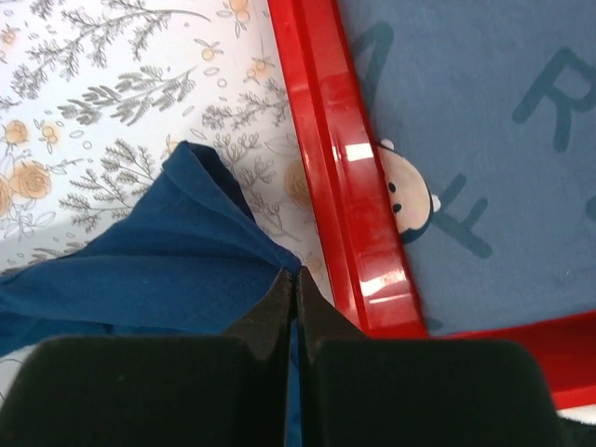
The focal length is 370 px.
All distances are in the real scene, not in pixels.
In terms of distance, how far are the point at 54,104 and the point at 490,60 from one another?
1.030 ft

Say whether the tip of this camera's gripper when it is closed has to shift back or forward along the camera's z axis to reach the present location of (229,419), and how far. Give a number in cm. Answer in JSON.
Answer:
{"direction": "back", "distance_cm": 11.4}

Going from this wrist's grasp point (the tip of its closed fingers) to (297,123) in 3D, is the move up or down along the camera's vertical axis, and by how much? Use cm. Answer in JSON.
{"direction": "up", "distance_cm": 7.6}

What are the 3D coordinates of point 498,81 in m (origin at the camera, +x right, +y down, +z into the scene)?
(0.129, -0.094, 0.233)

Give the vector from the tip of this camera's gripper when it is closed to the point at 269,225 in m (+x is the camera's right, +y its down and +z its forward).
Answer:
(-0.021, -0.020, 0.139)

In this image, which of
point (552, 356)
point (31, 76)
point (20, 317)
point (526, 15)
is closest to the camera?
point (526, 15)

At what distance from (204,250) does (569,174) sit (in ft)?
0.832

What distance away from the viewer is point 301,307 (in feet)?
0.328

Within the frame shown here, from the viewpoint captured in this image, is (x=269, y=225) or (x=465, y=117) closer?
(x=465, y=117)

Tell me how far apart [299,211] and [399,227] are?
7.7 cm

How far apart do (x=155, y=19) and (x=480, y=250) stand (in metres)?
0.286

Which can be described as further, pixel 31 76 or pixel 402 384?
pixel 31 76

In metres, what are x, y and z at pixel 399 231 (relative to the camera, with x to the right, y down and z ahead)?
(0.073, 0.003, 0.265)

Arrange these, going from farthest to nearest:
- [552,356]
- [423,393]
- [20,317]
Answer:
[20,317], [552,356], [423,393]

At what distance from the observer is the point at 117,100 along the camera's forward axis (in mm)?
276

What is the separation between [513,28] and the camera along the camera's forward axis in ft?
0.751

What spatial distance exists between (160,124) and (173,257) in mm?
103

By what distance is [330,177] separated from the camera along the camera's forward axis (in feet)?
0.678

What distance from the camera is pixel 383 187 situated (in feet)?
0.896

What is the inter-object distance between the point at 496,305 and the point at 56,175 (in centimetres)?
34.8

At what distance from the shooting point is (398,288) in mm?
288

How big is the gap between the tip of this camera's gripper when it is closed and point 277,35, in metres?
0.129

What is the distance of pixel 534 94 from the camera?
23.7 centimetres

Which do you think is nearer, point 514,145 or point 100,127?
point 514,145

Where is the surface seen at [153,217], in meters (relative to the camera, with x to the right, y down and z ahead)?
(-0.105, -0.007, 0.265)

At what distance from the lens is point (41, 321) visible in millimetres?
310

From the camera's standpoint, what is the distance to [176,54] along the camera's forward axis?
0.269m
